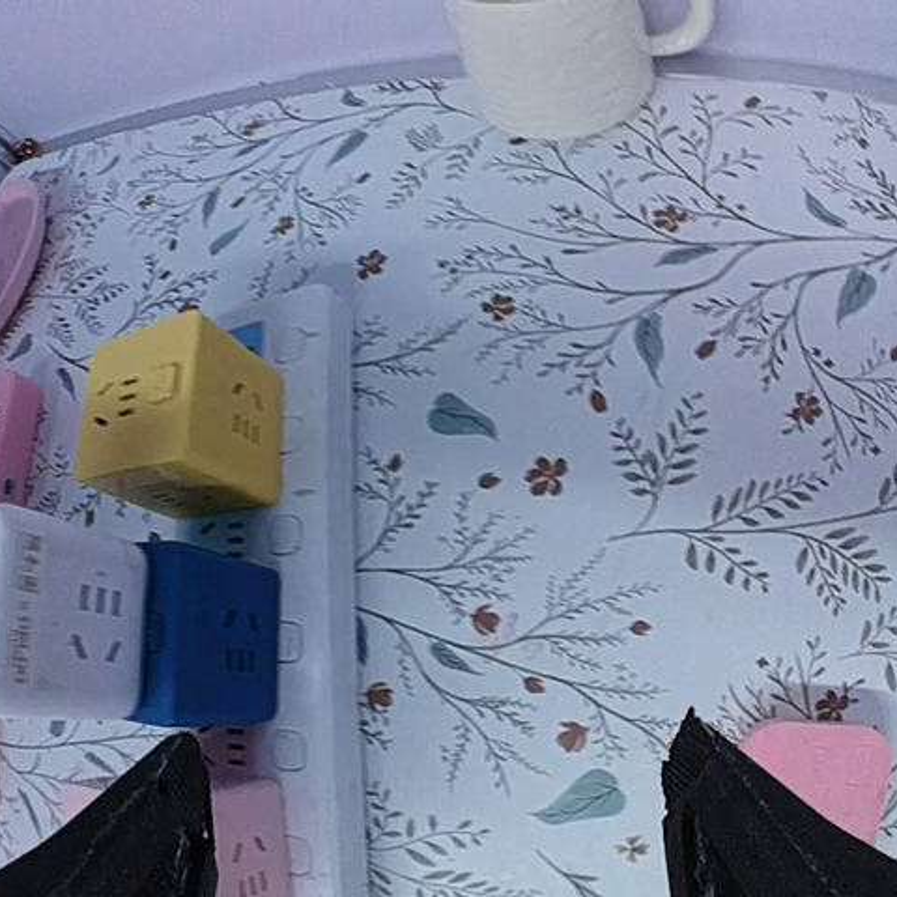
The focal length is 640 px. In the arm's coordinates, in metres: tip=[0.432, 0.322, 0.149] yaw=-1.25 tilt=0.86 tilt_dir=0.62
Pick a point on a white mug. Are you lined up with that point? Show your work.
White mug: at (557, 66)
Where the gripper would land if it went straight down: (559, 714)
Gap right in the image ~ 0.035 m
Gap up in the image ~ 0.262 m
Image right, in the arm's axes = (cos(yaw), sin(yaw)) = (cos(-1.25), sin(-1.25)) = (0.315, -0.949)
Image up, in the arm's axes = (-sin(yaw), cos(yaw)) = (0.949, 0.315)
Move = gap right * image right + gap up * image up = 0.035 * (0.315, -0.949) + 0.262 * (0.949, 0.315) = (0.260, 0.049) m
Goal = tip + move = (0.432, 0.322) + (0.260, 0.049) = (0.692, 0.371) m
Distance to move = sqrt(0.260**2 + 0.049**2) = 0.265 m
Lined up (within 0.02 m)? 0.265 >= 0.02, so no
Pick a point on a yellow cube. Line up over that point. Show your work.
Yellow cube: at (184, 419)
Where the gripper would land if it went straight down: (559, 714)
Gap right in the image ~ -0.103 m
Gap up in the image ~ 0.096 m
Image right, in the arm's axes = (cos(yaw), sin(yaw)) = (cos(-1.25), sin(-1.25)) = (0.315, -0.949)
Image up, in the arm's axes = (-sin(yaw), cos(yaw)) = (0.949, 0.315)
Move = gap right * image right + gap up * image up = -0.103 * (0.315, -0.949) + 0.096 * (0.949, 0.315) = (0.059, 0.128) m
Goal = tip + move = (0.432, 0.322) + (0.059, 0.128) = (0.491, 0.450) m
Distance to move = sqrt(0.059**2 + 0.128**2) = 0.141 m
Lined up before moving (within 0.02 m)? 0.141 >= 0.02, so no
